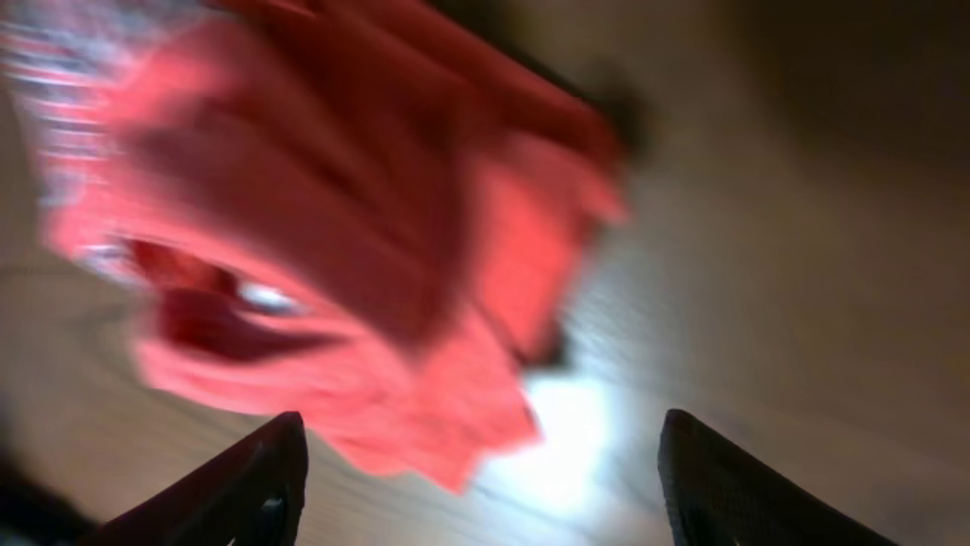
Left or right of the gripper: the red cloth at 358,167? left
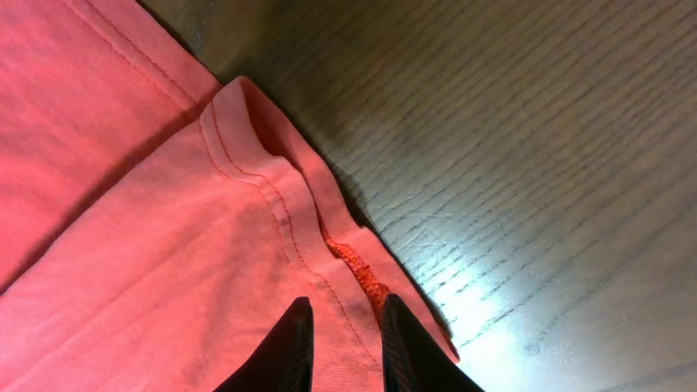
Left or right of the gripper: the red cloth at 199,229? left
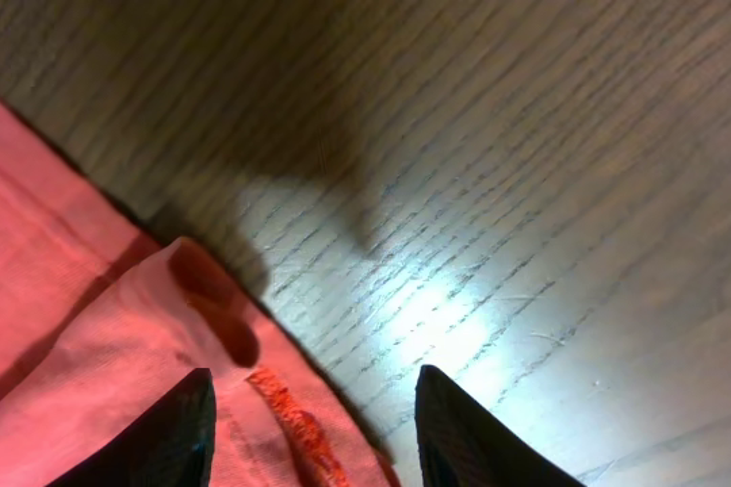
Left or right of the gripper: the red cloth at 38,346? left
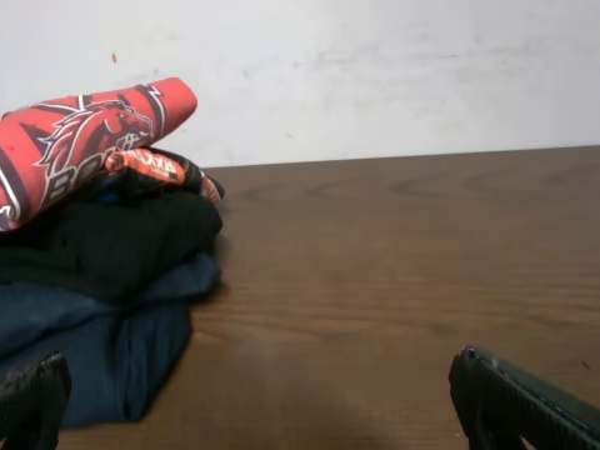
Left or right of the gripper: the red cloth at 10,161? left
